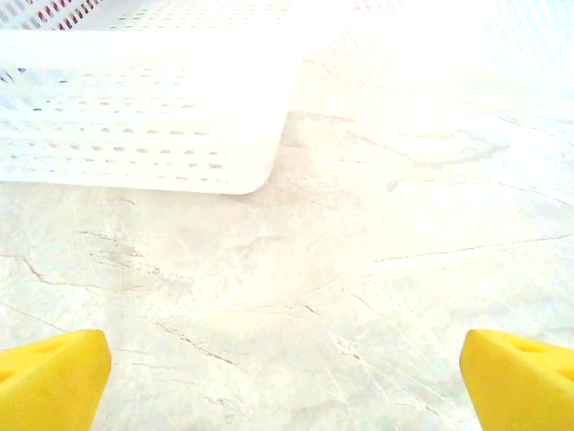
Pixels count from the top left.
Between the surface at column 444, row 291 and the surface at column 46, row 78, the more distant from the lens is the surface at column 444, row 291.
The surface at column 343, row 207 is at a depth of 7.5 inches.
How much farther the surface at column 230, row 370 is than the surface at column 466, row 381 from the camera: 1.9 inches.
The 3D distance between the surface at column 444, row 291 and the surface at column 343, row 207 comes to 2.5 inches.
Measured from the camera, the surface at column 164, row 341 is 5.9 inches away.
